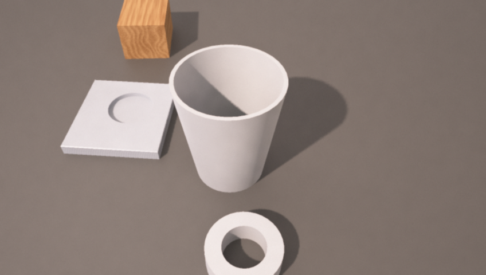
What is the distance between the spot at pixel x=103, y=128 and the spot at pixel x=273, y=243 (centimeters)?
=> About 19.0 cm.
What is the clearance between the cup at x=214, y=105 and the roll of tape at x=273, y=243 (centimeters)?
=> About 2.8 cm.
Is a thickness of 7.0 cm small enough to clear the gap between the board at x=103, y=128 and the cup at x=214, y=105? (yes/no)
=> No.
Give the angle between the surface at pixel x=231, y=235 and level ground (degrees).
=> About 90 deg.
